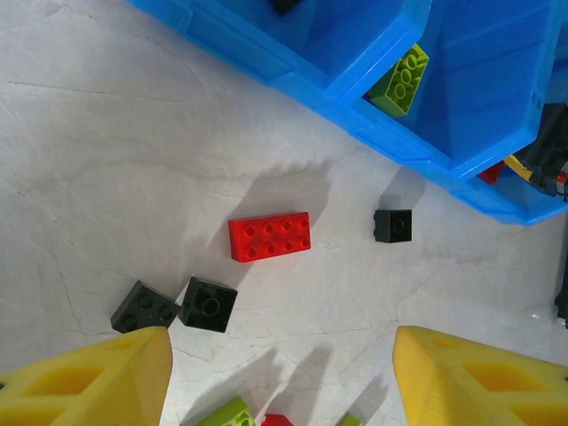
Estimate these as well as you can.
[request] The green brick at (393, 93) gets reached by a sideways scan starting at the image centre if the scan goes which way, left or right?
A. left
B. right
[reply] B.
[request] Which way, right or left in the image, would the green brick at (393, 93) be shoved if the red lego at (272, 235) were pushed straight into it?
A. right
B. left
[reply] A.
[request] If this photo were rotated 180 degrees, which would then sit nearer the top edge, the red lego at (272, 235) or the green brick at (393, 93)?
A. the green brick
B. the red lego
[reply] B.
